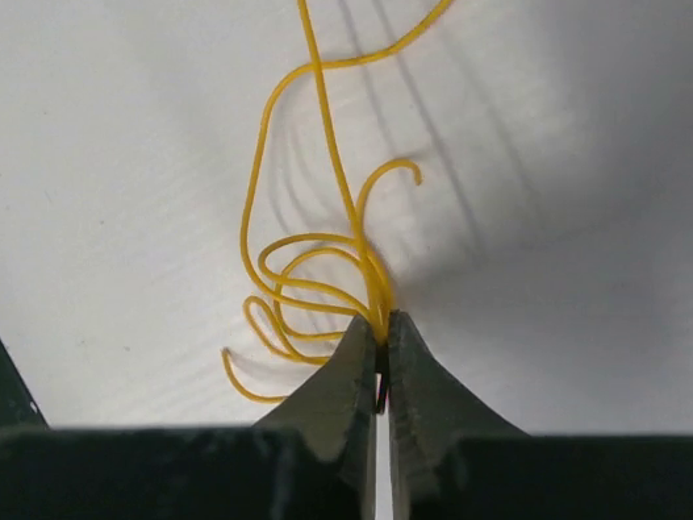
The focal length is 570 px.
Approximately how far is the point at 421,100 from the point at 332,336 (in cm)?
7.5

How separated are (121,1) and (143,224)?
0.225ft

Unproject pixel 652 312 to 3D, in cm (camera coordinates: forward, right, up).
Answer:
(13.3, 7.5, -1.3)

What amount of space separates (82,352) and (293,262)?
106 mm

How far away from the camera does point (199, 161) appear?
0.583 feet

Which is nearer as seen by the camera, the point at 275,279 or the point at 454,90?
the point at 454,90

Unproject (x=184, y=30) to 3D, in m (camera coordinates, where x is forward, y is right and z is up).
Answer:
(0.167, -0.047, 0.067)

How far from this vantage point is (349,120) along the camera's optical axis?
153 mm

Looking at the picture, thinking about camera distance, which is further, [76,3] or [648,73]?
[76,3]

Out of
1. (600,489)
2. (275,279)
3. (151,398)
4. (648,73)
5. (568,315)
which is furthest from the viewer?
(151,398)

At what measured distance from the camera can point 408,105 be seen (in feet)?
0.48

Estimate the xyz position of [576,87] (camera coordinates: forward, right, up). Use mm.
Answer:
(127, 53, 40)

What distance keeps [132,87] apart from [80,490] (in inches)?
6.73

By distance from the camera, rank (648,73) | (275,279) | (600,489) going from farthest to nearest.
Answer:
(275,279) > (648,73) > (600,489)

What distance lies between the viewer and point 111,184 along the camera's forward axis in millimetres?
196

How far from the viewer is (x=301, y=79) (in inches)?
6.13

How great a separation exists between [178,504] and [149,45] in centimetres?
17.0

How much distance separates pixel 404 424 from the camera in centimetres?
7.8

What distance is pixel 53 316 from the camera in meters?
0.23

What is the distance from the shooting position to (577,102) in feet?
0.42

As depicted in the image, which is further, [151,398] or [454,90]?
[151,398]

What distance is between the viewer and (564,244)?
13.8cm

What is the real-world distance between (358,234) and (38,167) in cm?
12.4
